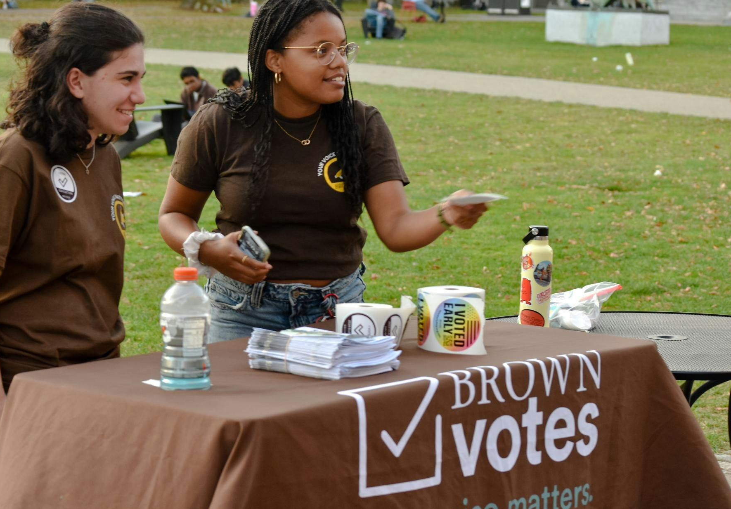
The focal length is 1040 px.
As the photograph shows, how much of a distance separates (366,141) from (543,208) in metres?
7.28

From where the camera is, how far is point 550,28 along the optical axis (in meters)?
29.4

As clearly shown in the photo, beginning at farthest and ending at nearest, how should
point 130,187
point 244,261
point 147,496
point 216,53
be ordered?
1. point 216,53
2. point 130,187
3. point 244,261
4. point 147,496

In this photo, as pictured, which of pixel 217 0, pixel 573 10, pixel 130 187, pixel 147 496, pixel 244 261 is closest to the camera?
pixel 147 496

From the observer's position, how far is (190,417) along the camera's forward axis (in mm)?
2219

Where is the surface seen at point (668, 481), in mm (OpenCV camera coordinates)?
(877, 660, 3027)

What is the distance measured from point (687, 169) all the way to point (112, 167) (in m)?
10.5

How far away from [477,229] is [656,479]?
663cm

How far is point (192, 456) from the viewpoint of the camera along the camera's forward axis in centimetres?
218

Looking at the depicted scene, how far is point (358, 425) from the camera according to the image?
2353 millimetres

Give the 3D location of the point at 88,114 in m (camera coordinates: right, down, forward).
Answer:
(-0.74, -0.37, 2.77)

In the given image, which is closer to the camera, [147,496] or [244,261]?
[147,496]

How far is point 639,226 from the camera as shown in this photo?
9786 mm

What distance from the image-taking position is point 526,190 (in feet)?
37.3

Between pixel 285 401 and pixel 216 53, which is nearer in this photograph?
pixel 285 401

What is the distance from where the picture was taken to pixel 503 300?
7.42m

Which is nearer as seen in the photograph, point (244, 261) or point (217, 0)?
point (244, 261)

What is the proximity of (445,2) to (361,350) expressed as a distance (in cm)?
5084

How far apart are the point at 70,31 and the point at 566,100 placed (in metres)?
16.2

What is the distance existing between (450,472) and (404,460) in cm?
16

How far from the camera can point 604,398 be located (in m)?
2.91

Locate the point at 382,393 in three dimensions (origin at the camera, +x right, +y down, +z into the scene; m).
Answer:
(0.04, 0.32, 2.42)

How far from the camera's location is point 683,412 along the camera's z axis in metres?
3.05
